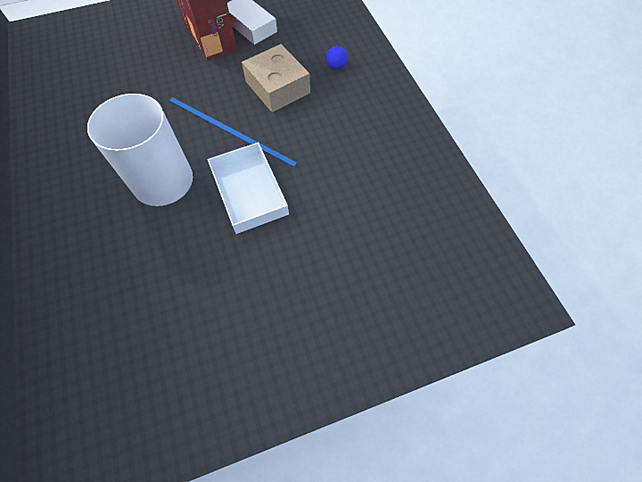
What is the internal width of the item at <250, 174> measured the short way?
9 cm

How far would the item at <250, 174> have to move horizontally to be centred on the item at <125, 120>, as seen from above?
16 cm

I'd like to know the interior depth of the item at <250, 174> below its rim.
3 cm

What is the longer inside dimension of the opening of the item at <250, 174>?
14 cm

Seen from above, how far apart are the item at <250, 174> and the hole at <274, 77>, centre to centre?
23 cm

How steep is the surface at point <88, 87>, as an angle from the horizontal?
0 deg

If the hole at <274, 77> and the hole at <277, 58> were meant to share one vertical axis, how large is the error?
5 cm

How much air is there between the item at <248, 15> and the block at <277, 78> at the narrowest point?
9 cm

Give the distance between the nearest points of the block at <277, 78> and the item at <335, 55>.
6 cm

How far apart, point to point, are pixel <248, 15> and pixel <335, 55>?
23 cm

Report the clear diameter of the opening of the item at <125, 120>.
10 cm

